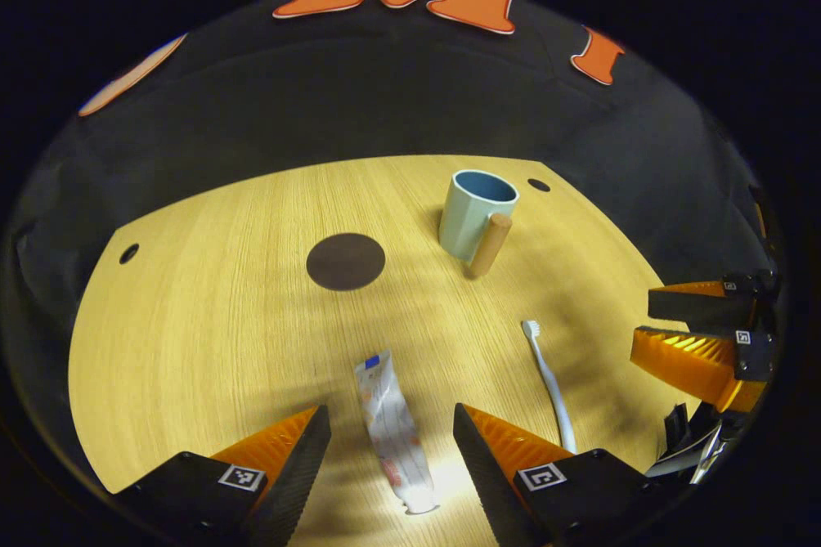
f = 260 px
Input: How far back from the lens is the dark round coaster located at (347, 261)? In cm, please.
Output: Its depth is about 28.2 centimetres.
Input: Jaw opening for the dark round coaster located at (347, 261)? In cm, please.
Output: Around 8.9 centimetres across.
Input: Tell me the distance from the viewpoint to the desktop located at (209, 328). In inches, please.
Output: Roughly 9.0 inches.
